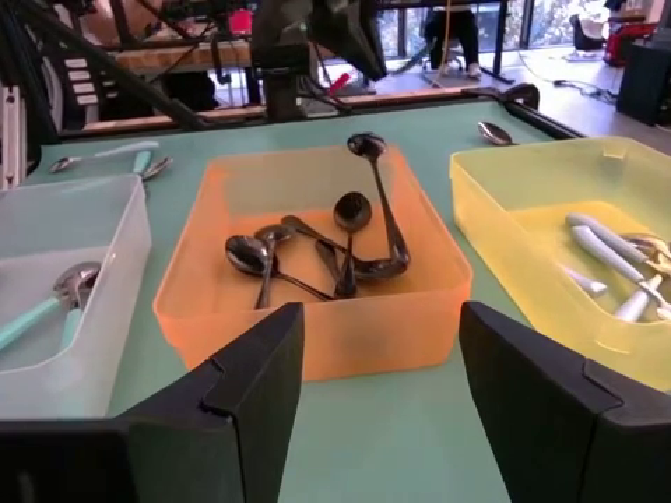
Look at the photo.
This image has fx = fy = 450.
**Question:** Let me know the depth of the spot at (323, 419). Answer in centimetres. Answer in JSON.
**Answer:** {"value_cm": 27.7}

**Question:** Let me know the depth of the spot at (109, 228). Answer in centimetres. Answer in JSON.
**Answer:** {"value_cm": 46.0}

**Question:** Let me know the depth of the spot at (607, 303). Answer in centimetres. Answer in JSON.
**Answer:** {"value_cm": 34.8}

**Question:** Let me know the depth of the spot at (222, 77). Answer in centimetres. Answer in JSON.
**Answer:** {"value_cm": 189.1}

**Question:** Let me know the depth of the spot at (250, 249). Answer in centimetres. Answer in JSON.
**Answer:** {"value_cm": 40.1}

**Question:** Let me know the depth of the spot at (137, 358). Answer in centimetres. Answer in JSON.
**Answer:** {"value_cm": 33.2}

